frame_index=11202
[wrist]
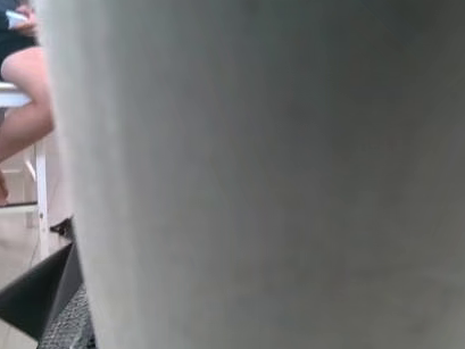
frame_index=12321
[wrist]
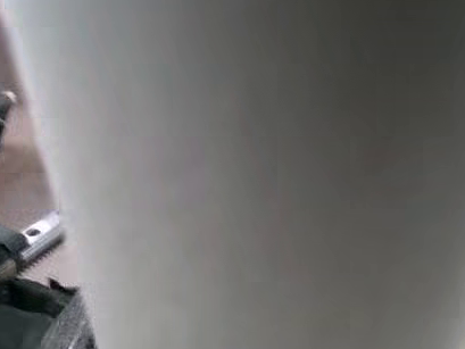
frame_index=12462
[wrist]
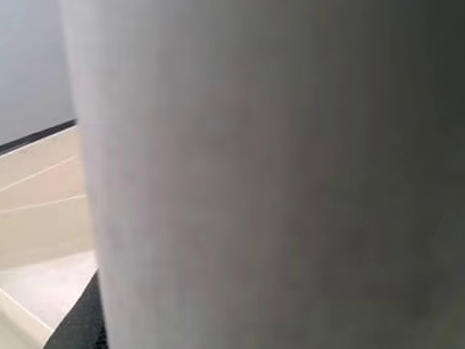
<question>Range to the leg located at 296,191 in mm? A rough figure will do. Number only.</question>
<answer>48</answer>
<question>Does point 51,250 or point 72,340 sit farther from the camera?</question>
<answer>point 51,250</answer>
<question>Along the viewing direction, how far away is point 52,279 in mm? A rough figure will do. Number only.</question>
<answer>277</answer>
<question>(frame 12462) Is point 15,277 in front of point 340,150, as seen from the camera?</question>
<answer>Nope.</answer>
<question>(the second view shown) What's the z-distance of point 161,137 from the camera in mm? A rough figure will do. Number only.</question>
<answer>48</answer>
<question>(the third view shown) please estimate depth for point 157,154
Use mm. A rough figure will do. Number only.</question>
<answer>51</answer>
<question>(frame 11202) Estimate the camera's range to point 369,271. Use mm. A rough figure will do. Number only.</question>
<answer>52</answer>
